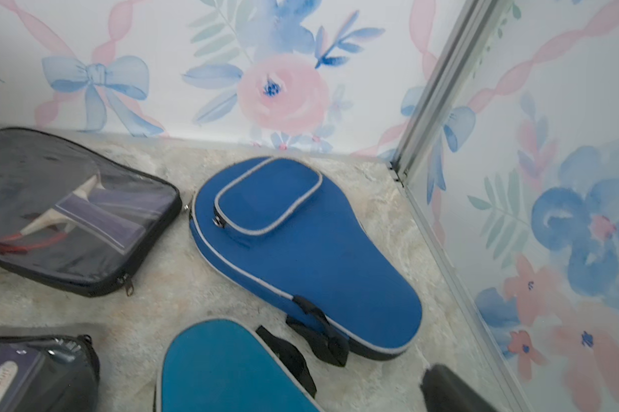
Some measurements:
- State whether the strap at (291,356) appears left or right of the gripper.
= right
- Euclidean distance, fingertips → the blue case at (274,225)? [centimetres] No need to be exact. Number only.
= 32
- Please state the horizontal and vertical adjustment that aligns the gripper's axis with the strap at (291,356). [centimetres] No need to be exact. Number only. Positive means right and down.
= 2, 20
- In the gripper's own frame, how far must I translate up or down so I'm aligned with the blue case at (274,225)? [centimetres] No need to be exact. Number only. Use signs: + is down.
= 13
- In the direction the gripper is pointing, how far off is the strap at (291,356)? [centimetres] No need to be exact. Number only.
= 17
